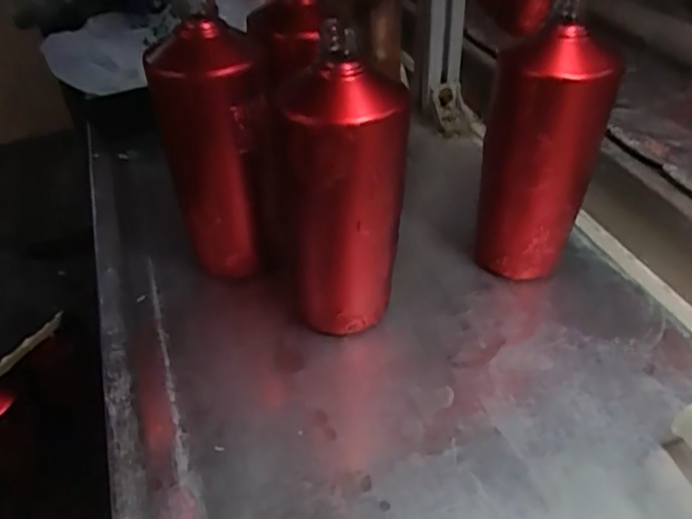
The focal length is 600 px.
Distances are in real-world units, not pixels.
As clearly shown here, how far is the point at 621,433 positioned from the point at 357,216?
0.23 meters

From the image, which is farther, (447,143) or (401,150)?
(447,143)

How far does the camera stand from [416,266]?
52.1cm

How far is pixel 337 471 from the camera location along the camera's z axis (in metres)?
0.37

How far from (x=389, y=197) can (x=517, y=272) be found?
165mm

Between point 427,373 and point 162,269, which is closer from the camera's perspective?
point 427,373

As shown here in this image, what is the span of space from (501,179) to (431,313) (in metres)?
0.12

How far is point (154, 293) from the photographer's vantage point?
19.70 inches

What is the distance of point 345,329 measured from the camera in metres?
0.46

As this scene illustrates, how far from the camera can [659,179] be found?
57.2 cm

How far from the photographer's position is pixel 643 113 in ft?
2.27

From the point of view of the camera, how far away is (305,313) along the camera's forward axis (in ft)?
1.54

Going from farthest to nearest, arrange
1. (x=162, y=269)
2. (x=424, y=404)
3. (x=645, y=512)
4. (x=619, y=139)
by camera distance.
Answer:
(x=619, y=139)
(x=162, y=269)
(x=424, y=404)
(x=645, y=512)

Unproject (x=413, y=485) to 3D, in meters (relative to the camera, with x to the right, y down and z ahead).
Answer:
(0.041, 0.138, 0.363)

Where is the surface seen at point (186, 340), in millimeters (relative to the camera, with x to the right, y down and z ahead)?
(-125, 64, 468)

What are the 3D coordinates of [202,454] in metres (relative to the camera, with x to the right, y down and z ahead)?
(-0.092, 0.125, 0.383)

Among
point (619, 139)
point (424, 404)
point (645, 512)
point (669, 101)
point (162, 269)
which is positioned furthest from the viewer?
point (669, 101)

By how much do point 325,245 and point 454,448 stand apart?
160 mm

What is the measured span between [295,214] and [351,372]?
121 mm

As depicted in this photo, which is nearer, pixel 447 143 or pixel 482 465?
pixel 482 465

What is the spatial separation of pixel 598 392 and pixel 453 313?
0.12 meters

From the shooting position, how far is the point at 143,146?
67.3 centimetres

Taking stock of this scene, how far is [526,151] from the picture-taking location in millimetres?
448
